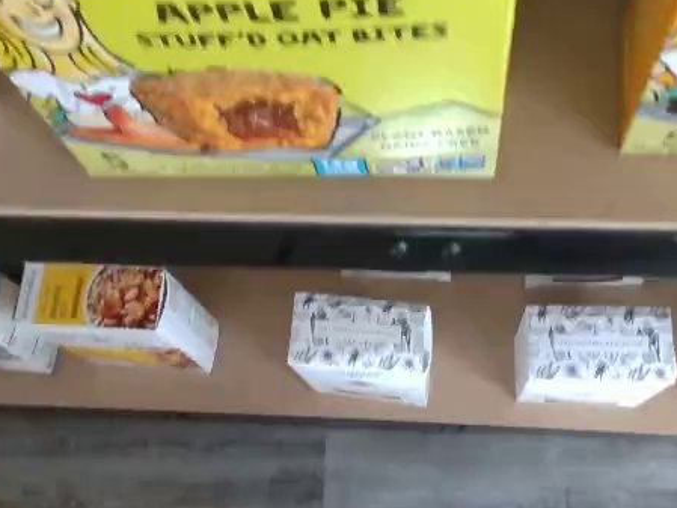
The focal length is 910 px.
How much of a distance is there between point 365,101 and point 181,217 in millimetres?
99

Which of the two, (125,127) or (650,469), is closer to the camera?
(125,127)

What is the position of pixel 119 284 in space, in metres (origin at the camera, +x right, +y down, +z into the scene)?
(-0.197, 0.027, 0.826)

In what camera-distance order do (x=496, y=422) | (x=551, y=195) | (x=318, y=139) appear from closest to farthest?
1. (x=318, y=139)
2. (x=551, y=195)
3. (x=496, y=422)

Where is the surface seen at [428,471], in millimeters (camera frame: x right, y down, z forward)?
(100, 240, 1003)

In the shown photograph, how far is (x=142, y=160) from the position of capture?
33.2cm

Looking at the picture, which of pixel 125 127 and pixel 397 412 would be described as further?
pixel 397 412

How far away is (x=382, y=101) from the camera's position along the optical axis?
28.2cm

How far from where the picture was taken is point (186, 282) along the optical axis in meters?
1.036

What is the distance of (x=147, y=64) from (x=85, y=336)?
624 mm

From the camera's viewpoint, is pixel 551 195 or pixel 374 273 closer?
pixel 551 195

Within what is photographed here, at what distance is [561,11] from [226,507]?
0.799m

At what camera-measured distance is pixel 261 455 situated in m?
1.032

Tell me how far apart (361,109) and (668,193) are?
0.388ft

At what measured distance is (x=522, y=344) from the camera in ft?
2.808

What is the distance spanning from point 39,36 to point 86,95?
0.102ft

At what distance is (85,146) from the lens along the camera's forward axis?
1.070 ft

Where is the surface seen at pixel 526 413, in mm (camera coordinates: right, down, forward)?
(196, 166, 942)

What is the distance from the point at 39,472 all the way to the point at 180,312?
33.9 cm

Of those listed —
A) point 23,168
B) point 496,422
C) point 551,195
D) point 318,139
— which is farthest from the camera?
point 496,422

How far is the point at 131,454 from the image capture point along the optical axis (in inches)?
41.39

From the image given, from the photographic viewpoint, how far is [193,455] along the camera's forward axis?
1042mm

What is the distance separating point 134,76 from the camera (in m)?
0.275
